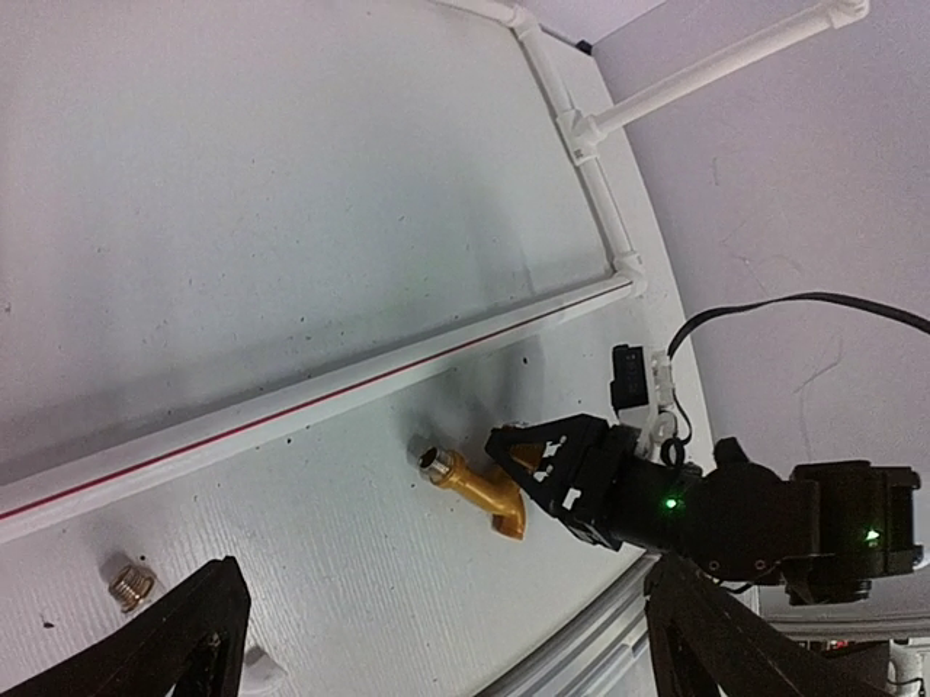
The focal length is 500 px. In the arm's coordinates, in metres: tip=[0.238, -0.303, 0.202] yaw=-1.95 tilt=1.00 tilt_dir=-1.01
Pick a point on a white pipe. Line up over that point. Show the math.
White pipe: pixel (137, 465)
Spot straight below the gripper: (206, 517)
Offset right in the image ~ -0.042 m
Offset up in the image ~ 0.025 m
Image right, in the arm's axes = (cos(yaw), sin(yaw)) = (cos(-1.95), sin(-1.95)) = (-0.370, -0.929)
Image up, in the arm's axes = (-sin(yaw), cos(yaw)) = (0.929, -0.370)
Move = offset right * image right + offset up * image up = -0.042 * (-0.370, -0.929) + 0.025 * (0.929, -0.370) = (0.039, 0.030) m
Target = tip + move = (0.238, -0.303) + (0.039, 0.030) = (0.277, -0.273) m
Distance to move = sqrt(0.039**2 + 0.030**2) = 0.049 m
Lined up before the move (within 0.02 m)? 0.049 >= 0.02, so no
